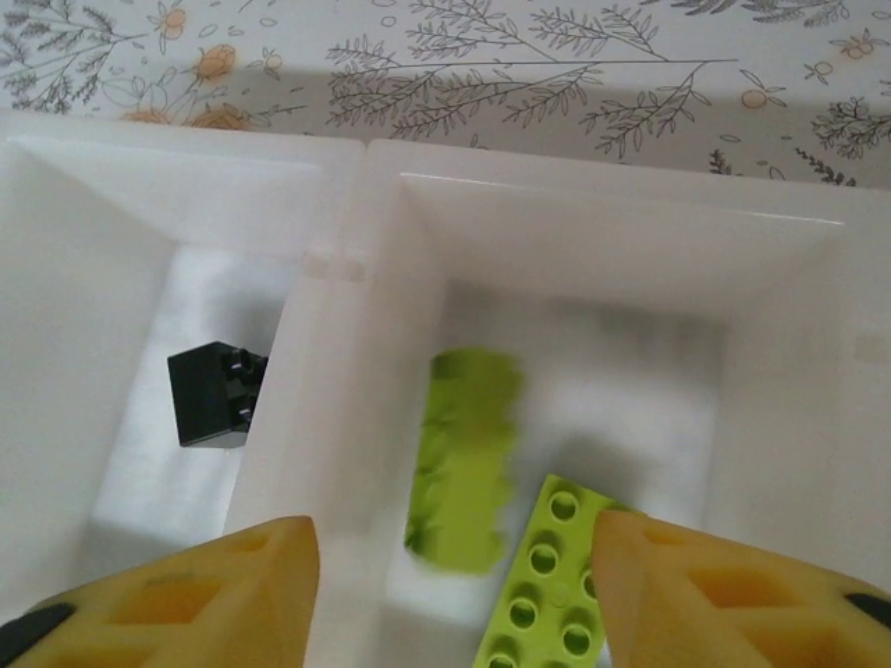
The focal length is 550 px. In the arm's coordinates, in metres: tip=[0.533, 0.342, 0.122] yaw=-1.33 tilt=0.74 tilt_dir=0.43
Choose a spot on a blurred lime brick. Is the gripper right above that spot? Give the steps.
Blurred lime brick: at (467, 459)
Where the gripper would land: (499, 519)
Gap right in the picture ≈ -0.009 m
Gap up in the picture ≈ 0.018 m
Picture right, in the arm's axes = (cos(yaw), sin(yaw)) = (cos(-1.33), sin(-1.33)) = (0.238, -0.971)
Picture up, in the arm's axes = (-sin(yaw), cos(yaw)) = (0.971, 0.238)
Move = gap right × picture right + gap up × picture up = -0.009 × (0.238, -0.971) + 0.018 × (0.971, 0.238) = (0.015, 0.013) m
New position = tip + move = (0.533, 0.342) + (0.015, 0.013) = (0.548, 0.355) m
Length of the move = √(0.015² + 0.013²) = 0.01985 m
Lined up (within 0.02 m)? 0.01985 < 0.02, so yes
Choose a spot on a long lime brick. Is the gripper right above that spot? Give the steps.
Long lime brick: at (546, 592)
Where the gripper would land: (499, 519)
Gap right in the picture ≈ 0.013 m
Gap up in the picture ≈ -0.021 m
Picture right, in the arm's axes = (cos(yaw), sin(yaw)) = (cos(-1.33), sin(-1.33)) = (0.238, -0.971)
Picture up, in the arm's axes = (-sin(yaw), cos(yaw)) = (0.971, 0.238)
Move = gap right × picture right + gap up × picture up = 0.013 × (0.238, -0.971) + (-0.021) × (0.971, 0.238) = (-0.017, -0.018) m
New position = tip + move = (0.533, 0.342) + (-0.017, -0.018) = (0.516, 0.324) m
Length of the move = √((-0.017)² + (-0.018)²) = 0.025 m
Lined up (within 0.02 m)? 0.025 ≥ 0.02, so no
